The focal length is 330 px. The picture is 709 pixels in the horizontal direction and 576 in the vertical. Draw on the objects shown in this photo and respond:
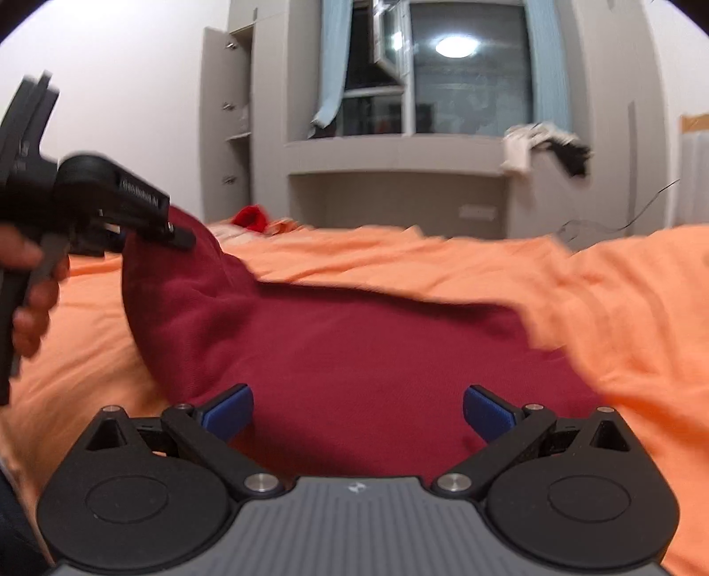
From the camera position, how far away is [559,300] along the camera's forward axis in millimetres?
340

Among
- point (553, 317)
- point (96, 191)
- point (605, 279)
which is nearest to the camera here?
point (96, 191)

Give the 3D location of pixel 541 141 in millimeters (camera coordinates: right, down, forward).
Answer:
(979, -905, 1402)

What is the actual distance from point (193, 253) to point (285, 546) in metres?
0.254

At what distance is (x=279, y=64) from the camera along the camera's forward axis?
169.2 centimetres

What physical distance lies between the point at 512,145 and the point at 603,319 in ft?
4.995

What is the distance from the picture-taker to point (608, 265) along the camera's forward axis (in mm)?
436

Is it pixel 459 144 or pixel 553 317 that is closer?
pixel 553 317

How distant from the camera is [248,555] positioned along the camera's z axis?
0.041m

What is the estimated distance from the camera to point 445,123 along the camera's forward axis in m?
2.252

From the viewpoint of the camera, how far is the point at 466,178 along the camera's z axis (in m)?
2.078

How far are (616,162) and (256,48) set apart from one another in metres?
2.418

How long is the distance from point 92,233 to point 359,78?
2677 millimetres

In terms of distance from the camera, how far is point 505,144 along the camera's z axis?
4.825 feet

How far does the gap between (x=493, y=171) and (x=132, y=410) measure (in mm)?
1830

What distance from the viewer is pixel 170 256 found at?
22.4 centimetres

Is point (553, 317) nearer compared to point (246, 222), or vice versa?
point (553, 317)

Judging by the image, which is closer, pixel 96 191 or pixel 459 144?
pixel 96 191

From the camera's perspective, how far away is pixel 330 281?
475 mm

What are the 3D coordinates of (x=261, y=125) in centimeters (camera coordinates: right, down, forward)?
(-66.1, -124.1, 189.7)

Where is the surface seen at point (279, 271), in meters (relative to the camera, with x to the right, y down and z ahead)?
(-0.139, -0.065, 0.558)

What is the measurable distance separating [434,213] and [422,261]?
1821mm

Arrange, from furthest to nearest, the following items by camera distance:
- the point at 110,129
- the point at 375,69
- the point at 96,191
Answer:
1. the point at 375,69
2. the point at 110,129
3. the point at 96,191
